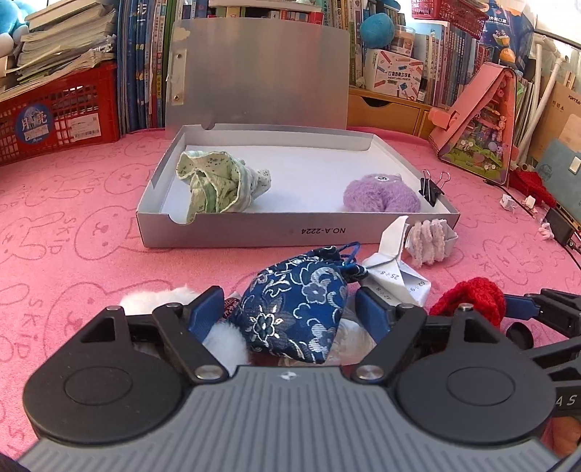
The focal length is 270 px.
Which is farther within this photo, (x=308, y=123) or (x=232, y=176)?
(x=308, y=123)

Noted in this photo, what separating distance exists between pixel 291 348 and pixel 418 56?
2.099 ft

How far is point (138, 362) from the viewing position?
0.186ft

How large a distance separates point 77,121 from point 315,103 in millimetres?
430

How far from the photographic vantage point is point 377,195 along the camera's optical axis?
249 mm

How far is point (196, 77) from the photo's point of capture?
0.378m

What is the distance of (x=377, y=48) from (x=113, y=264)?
58.2cm

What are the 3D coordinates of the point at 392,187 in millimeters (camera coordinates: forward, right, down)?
(257, 102, -42)

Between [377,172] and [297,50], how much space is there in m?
0.257

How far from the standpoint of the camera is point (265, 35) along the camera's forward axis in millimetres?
379

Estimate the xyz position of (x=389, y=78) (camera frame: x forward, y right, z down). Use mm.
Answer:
(477, 206, -311)

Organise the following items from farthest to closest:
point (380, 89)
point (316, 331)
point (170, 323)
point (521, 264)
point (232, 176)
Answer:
point (380, 89) → point (521, 264) → point (232, 176) → point (316, 331) → point (170, 323)

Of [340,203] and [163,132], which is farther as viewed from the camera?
[163,132]

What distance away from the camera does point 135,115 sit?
15.54 inches

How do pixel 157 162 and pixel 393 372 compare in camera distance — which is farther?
pixel 157 162

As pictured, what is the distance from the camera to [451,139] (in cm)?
44.9

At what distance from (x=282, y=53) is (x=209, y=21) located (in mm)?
143

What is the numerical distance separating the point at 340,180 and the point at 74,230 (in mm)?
302

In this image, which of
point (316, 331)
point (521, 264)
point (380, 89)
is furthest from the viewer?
point (380, 89)

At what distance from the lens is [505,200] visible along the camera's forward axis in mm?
358

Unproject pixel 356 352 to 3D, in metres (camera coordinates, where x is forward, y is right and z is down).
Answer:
(0.119, 0.032, 0.059)

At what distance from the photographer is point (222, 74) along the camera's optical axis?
0.390 meters

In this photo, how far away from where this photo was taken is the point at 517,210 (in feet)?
1.227
